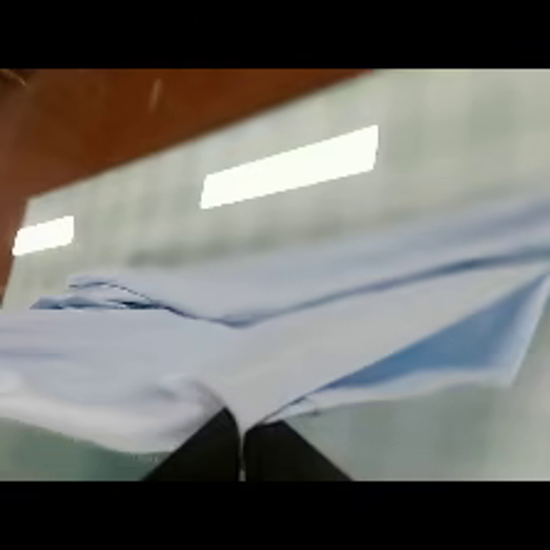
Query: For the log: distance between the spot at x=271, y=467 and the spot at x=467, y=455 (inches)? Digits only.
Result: 13
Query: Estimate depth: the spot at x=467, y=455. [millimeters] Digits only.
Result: 413
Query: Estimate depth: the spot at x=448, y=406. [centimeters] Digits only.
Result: 43
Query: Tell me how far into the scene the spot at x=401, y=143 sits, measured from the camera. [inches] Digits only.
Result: 21
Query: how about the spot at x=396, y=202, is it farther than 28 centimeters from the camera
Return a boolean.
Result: True
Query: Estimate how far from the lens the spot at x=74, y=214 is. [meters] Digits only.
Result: 0.89
